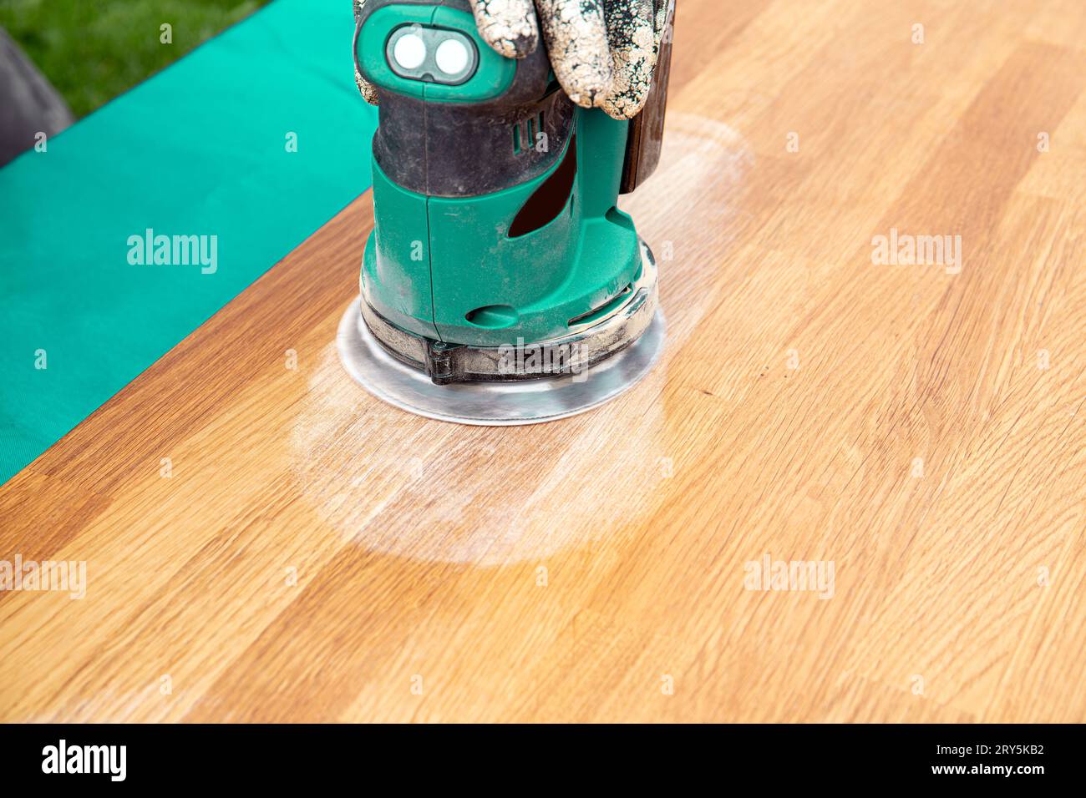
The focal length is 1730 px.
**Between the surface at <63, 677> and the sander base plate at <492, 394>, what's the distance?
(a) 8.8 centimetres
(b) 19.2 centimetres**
b

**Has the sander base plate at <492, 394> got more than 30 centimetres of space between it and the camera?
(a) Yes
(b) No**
a

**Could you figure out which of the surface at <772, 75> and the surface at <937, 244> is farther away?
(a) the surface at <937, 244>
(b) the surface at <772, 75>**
b

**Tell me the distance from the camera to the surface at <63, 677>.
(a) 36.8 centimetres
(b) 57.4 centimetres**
b

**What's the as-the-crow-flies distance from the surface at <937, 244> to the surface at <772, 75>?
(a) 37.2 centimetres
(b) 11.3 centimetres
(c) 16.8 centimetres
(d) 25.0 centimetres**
c

